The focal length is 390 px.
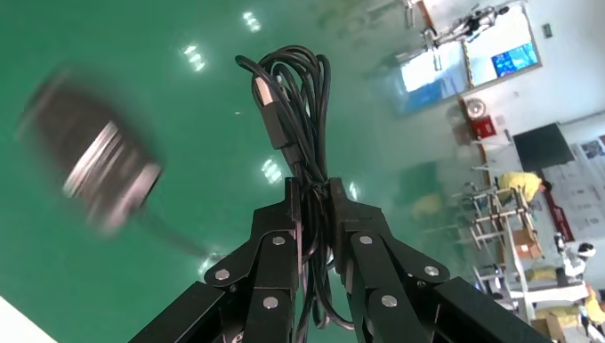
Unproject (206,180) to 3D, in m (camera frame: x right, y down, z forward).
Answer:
(-0.182, 0.017, 0.731)

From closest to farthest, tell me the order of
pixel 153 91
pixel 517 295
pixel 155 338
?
pixel 155 338, pixel 153 91, pixel 517 295

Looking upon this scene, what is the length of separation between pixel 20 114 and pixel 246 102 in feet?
1.672

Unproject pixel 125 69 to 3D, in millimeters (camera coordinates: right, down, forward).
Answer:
(-297, -169, 644)

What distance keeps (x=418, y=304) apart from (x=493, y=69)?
5.490m

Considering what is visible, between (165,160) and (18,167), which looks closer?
(18,167)

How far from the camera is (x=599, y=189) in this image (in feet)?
15.688

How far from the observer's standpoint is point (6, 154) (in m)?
0.448

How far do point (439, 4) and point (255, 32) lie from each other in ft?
14.146

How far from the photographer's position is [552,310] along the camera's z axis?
11.760ft

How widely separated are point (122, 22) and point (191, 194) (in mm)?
322

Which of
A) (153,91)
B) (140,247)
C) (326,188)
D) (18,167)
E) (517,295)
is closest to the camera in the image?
(326,188)

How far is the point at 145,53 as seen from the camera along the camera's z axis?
2.286 ft

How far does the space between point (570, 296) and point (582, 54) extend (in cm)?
311.3

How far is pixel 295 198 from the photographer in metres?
0.139

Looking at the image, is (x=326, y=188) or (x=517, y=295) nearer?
(x=326, y=188)

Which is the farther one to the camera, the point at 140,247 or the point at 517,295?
the point at 517,295

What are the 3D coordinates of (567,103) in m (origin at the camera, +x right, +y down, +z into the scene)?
(3.550, -0.905, 5.330)

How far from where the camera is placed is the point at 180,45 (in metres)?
0.786

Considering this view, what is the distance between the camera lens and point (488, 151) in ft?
16.580

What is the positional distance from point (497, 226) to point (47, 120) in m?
4.452

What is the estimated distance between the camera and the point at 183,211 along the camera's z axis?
65.8 centimetres

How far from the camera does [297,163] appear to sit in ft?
0.493
